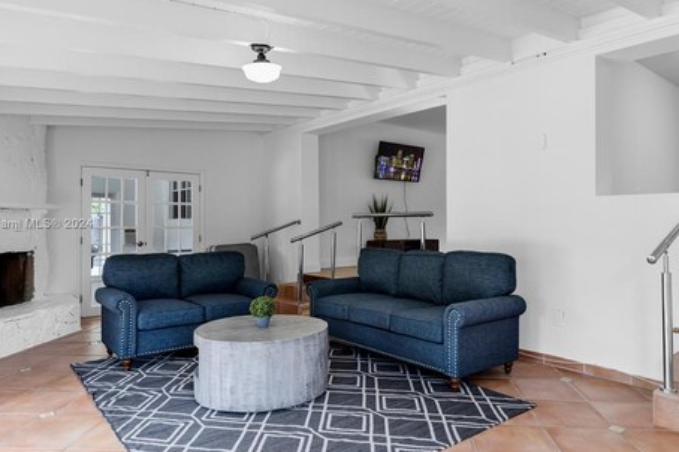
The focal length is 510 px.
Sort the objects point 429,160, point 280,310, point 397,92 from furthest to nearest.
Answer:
point 429,160
point 280,310
point 397,92

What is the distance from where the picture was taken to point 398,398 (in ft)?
11.5

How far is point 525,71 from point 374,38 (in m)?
1.33

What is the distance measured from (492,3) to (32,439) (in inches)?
152

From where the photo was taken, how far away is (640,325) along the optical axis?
3.57m

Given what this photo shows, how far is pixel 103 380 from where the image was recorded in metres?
4.14

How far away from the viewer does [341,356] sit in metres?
4.61

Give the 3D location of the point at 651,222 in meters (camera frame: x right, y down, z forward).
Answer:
(2.25, -0.03, 3.52)

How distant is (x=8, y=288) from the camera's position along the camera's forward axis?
225 inches

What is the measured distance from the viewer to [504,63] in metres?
4.38

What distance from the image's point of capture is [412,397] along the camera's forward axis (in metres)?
3.52

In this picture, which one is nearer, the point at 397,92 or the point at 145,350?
the point at 145,350

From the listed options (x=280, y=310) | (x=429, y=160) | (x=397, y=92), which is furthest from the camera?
(x=429, y=160)

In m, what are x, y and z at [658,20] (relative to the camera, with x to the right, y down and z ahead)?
(2.23, -1.43, 3.40)

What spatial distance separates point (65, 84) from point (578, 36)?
4.28 meters

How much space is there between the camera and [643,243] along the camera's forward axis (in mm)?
3556

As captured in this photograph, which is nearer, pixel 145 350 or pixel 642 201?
pixel 642 201

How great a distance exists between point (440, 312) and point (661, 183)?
334 centimetres

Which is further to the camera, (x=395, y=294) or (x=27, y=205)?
(x=27, y=205)

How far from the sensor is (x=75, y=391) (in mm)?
3923

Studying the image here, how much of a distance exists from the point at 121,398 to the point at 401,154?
5.75 m

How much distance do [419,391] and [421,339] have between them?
0.37 meters

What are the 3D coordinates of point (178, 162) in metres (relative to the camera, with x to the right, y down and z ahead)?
(-2.22, -0.89, 7.35)
